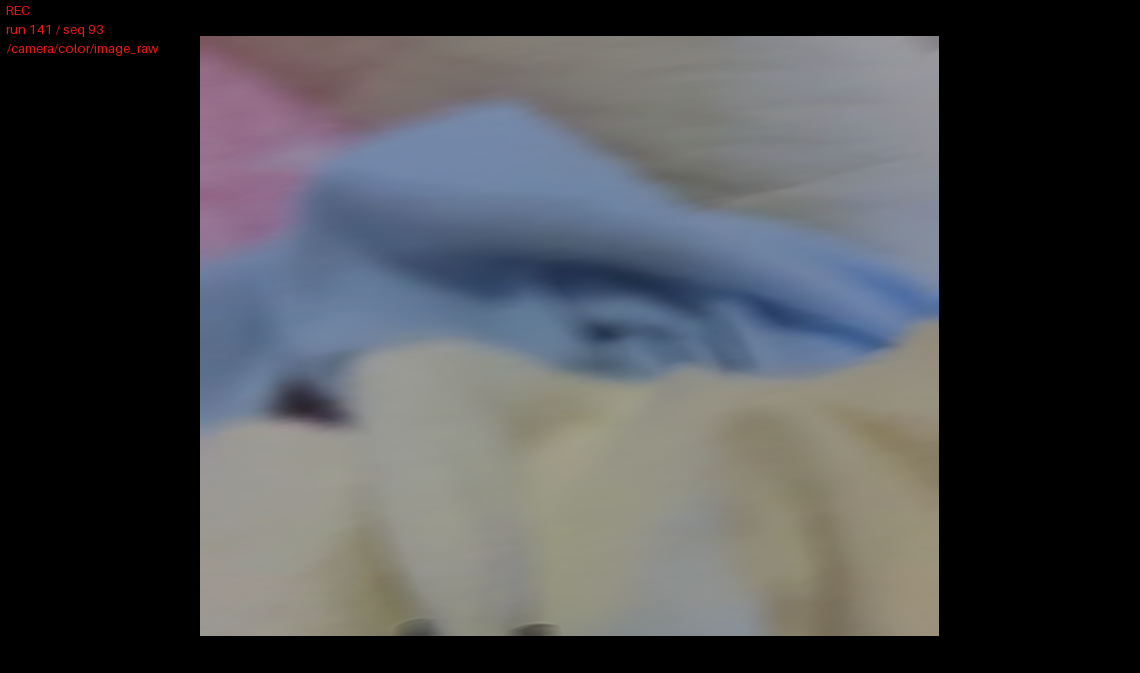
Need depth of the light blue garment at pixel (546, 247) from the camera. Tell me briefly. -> Depth: 31.6 cm.
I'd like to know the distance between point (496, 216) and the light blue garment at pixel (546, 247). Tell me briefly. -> Best guess: 2.6 cm.
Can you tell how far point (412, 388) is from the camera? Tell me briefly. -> Around 17.0 cm.
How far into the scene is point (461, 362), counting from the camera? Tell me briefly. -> About 17.9 cm.
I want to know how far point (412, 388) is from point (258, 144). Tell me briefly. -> That's roughly 36.7 cm.
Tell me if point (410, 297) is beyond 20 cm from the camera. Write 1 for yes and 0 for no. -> 1
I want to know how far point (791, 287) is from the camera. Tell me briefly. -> 35.7 cm, roughly.
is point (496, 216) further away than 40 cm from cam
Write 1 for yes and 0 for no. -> 0
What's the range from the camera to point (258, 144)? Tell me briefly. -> Somewhere near 46.2 cm.
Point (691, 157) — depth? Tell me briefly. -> Point (691, 157) sits about 45.8 cm away.
